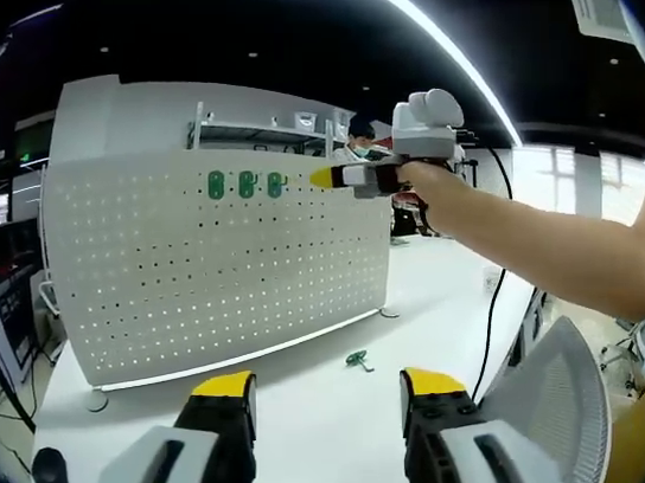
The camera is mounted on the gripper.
The table near column 321, row 440 lies at roughly 24.3 centimeters from the camera.
Point column 409, row 72 has a depth from the camera of 259.2 centimeters.
The distance from the camera to point column 259, row 455 comes out to 21.2 centimeters.
The pegboard near column 215, row 263 appears at a camera distance of 37.0 centimeters.
Looking at point column 312, row 290 and point column 515, row 105, the one further back is point column 515, row 105.
The estimated depth of point column 378, row 55 from the camera is 225.4 centimeters.
Point column 228, row 212 appears at a camera distance of 37.3 centimeters.
Along the camera's viewing axis, point column 440, row 264 is 112.1 centimeters out.
